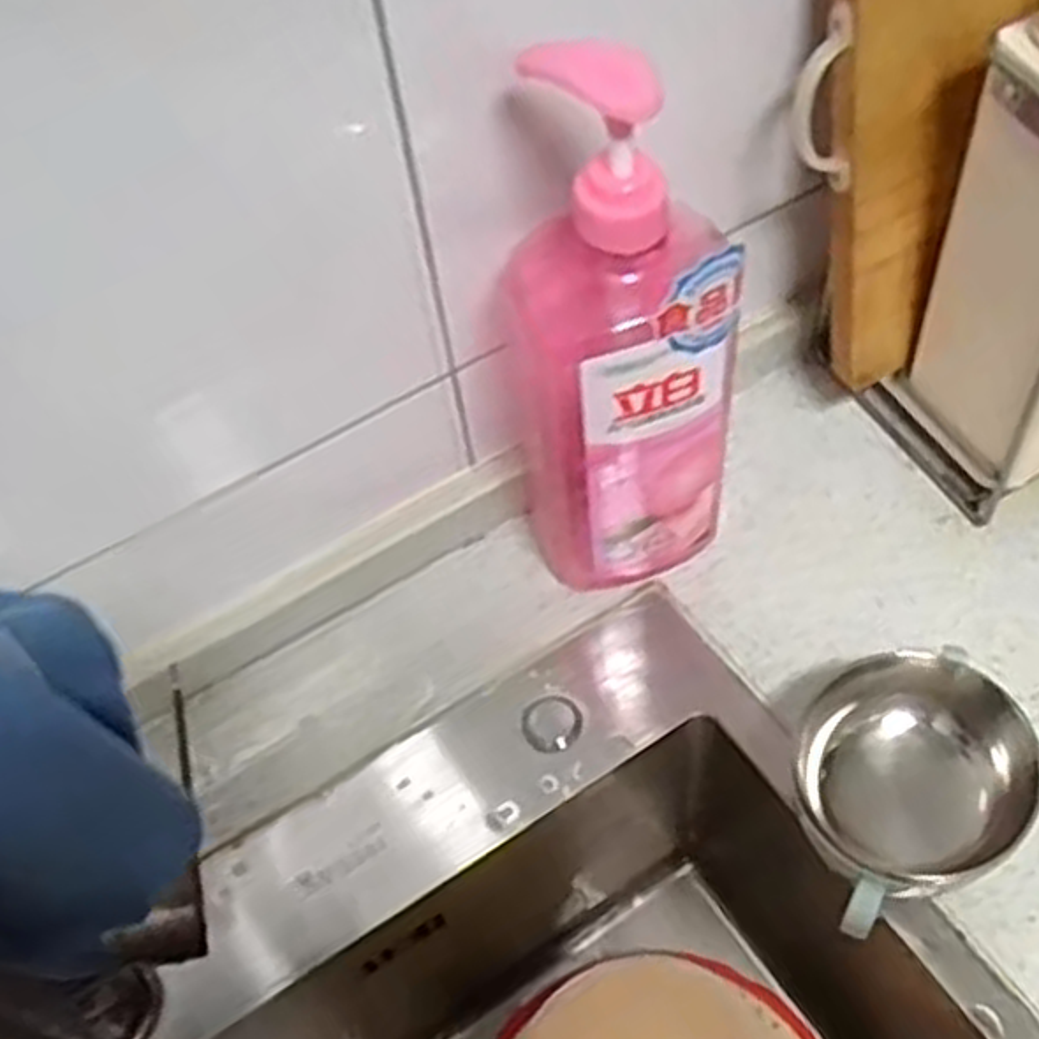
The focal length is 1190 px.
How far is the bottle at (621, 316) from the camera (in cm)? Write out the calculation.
Edge pixels: (628, 47), (586, 592)
Real span ~ 24.2 cm
Apparent span = sqrt((628 - 586)**2 + (592 - 47)**2) = 547 px
Depth = focal length * real span / apparent span = 1190 * 24.2 / 547 = 52.6 cm
